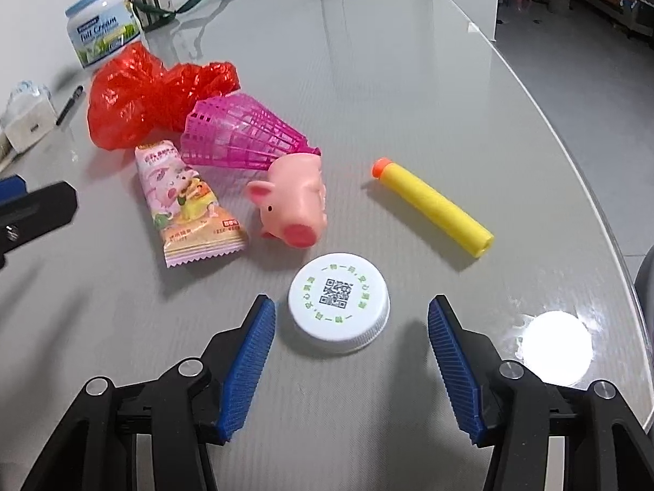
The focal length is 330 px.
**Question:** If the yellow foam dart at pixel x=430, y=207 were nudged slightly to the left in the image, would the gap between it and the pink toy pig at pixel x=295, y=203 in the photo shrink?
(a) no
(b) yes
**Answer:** b

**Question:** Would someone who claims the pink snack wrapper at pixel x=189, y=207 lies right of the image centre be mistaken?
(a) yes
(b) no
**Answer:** a

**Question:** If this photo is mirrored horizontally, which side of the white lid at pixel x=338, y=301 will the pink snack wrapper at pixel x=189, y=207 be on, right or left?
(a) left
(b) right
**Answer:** b

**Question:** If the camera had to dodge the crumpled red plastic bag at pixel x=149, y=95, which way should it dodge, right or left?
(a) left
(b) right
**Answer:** b

